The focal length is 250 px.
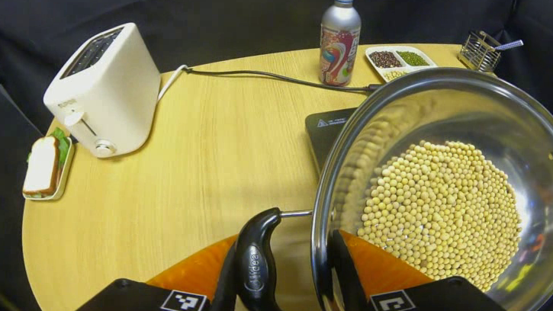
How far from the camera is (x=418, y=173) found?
18.0cm

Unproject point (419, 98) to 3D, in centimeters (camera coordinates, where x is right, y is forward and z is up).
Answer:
(10.7, 15.6, 4.7)

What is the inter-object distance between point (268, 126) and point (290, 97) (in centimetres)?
7.7

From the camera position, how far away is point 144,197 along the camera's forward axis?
29.8cm

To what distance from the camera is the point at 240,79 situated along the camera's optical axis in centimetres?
42.4

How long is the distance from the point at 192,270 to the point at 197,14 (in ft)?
1.751

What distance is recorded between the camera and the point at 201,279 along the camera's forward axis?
0.090 metres

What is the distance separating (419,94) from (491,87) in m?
0.072

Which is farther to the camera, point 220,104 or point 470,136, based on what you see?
point 220,104

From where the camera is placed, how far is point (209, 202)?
0.294 metres

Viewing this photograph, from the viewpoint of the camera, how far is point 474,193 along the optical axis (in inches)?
6.27

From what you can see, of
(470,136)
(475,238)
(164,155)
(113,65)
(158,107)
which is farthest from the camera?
(158,107)

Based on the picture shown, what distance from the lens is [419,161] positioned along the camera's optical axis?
0.185 m

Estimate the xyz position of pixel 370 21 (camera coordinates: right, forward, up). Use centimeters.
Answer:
(23.9, 50.8, 39.1)

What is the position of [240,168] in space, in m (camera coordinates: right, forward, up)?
(-0.047, 0.318, -0.020)

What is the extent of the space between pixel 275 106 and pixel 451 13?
24.81 inches

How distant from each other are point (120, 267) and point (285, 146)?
29.8 cm

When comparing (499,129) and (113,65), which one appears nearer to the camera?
(499,129)

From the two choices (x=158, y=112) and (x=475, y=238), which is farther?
(x=158, y=112)

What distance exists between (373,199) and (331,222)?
0.228 feet

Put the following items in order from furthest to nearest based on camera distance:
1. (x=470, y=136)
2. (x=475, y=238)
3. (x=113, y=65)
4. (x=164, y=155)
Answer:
(x=164, y=155) > (x=113, y=65) > (x=470, y=136) > (x=475, y=238)

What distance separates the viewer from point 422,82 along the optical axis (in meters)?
0.146

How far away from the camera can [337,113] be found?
308mm
